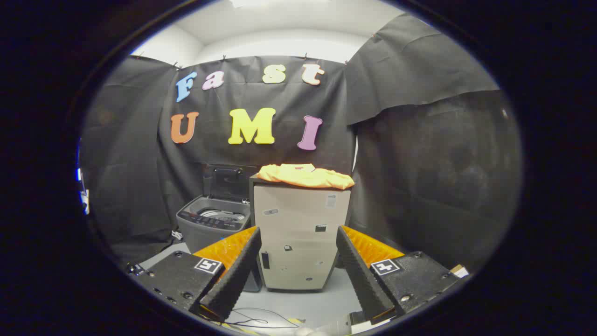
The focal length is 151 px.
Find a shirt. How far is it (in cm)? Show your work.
Pixel: (306, 176)
Opposite edges: (257, 171), (353, 179)
Apparent size = sqrt((353 - 257)^2 + (179 - 171)^2) = 96 px
Actual size ≈ 35.5 cm
Depth = focal length * actual size / apparent size = 151 * 35.5 / 96 = 55.8 cm
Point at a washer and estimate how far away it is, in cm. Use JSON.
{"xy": [212, 228], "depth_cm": 46.4}
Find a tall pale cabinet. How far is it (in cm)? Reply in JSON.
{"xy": [301, 237], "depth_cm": 55.4}
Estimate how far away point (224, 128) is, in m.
1.009
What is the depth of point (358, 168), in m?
1.075
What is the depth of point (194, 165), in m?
1.015
